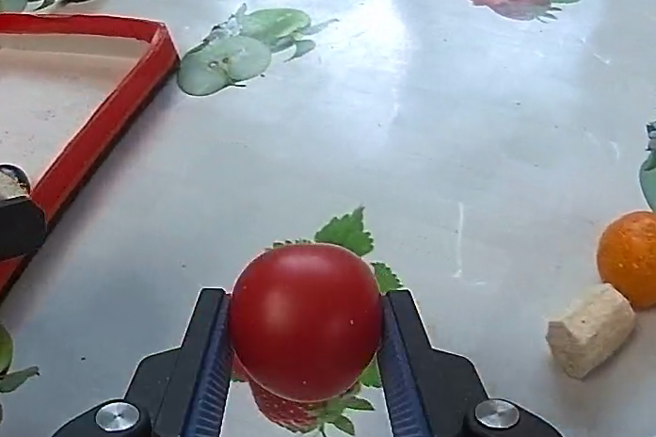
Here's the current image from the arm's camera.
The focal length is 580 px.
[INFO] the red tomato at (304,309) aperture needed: 30 mm
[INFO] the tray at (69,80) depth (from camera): 361 mm
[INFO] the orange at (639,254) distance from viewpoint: 177 mm
